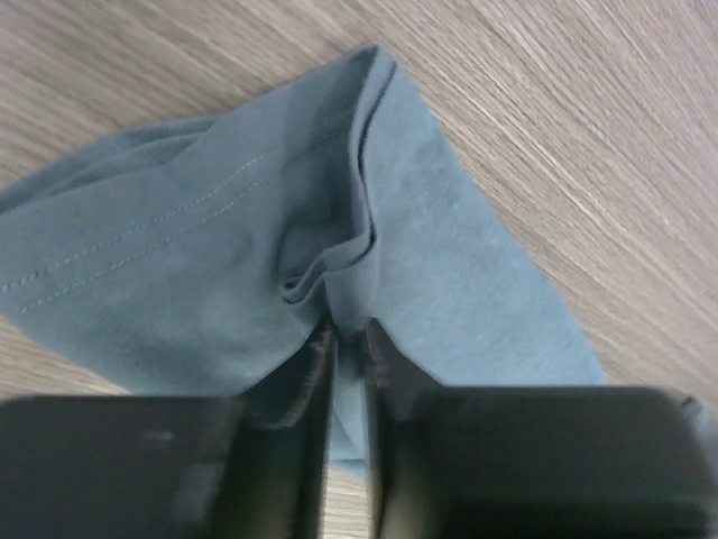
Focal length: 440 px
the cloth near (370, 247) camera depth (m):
0.161
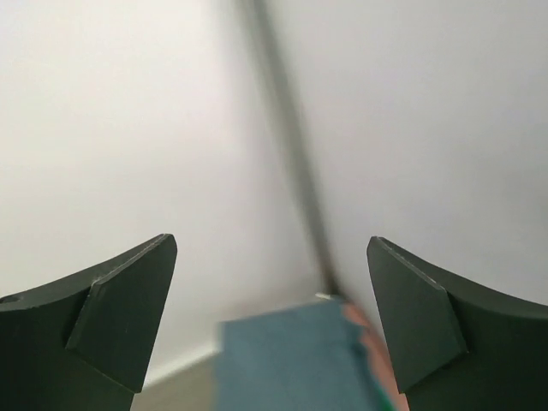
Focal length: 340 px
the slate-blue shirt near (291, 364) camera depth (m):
0.494
